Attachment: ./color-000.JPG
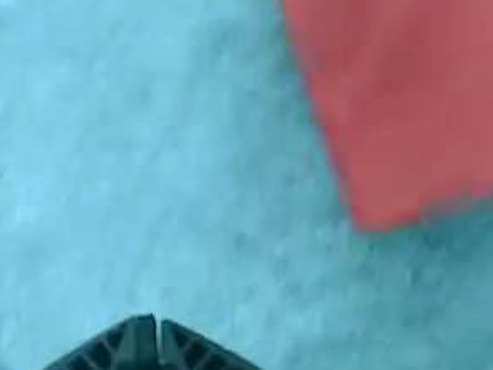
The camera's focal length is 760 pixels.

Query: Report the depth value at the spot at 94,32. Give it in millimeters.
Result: Depth: 312 millimetres.
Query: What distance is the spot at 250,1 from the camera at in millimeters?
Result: Approximately 310 millimetres.
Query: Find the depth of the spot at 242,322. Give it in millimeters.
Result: Close to 292 millimetres.
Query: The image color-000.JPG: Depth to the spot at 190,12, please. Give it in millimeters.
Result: 311 millimetres or so.
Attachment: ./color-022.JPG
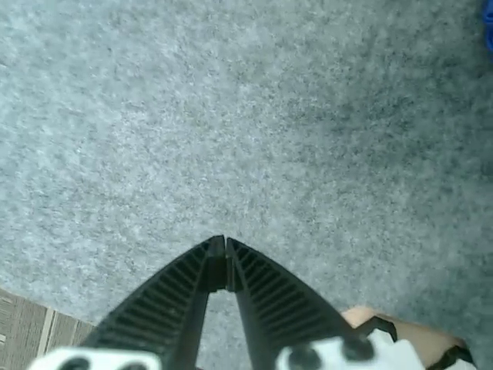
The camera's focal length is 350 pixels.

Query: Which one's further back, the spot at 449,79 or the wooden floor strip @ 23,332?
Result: Probably the wooden floor strip @ 23,332.
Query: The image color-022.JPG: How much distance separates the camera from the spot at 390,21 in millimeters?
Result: Somewhere near 187 millimetres.
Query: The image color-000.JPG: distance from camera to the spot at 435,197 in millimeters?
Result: Somewhere near 266 millimetres.
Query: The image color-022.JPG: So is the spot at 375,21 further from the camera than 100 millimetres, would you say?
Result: Yep
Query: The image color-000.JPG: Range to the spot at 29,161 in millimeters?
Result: Estimated at 306 millimetres.
